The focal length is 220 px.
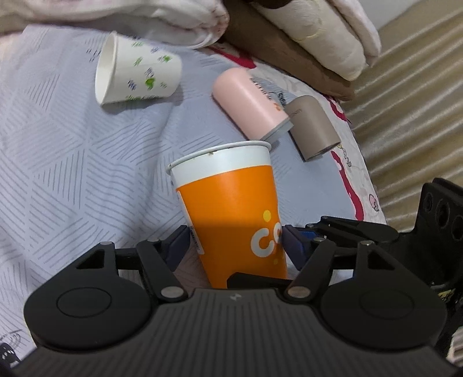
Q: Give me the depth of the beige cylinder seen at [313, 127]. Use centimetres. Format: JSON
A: {"result_cm": 34.3}
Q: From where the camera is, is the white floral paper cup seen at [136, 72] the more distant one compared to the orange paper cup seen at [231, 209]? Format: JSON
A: {"result": true}
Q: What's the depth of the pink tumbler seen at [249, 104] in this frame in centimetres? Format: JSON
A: {"result_cm": 26.4}
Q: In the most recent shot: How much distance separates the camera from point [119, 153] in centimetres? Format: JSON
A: {"result_cm": 17.7}
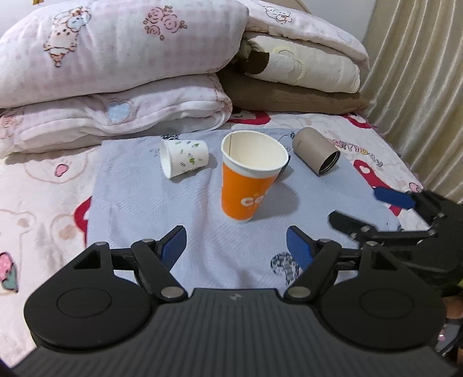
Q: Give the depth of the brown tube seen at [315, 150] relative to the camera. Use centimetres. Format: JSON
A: {"result_cm": 46.1}
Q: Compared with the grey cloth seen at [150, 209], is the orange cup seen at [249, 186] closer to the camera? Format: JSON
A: {"result": true}
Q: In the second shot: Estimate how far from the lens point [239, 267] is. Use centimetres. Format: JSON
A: {"result_cm": 30.6}
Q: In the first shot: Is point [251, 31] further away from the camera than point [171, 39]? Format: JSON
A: {"result": true}
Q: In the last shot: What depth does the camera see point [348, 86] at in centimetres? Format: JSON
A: {"result_cm": 70.3}
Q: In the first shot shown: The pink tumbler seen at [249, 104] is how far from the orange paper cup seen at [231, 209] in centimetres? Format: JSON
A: {"result_cm": 17.4}
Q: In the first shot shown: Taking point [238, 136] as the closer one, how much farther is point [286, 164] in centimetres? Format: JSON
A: {"result_cm": 5.0}
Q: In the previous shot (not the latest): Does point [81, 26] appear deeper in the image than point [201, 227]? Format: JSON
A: {"result": true}
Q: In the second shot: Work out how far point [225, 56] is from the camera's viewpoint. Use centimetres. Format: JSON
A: {"result_cm": 44.5}
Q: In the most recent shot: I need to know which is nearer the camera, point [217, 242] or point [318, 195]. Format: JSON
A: {"result": "point [217, 242]"}
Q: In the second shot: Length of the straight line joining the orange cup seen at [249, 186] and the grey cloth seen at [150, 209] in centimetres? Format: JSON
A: {"result_cm": 18.1}
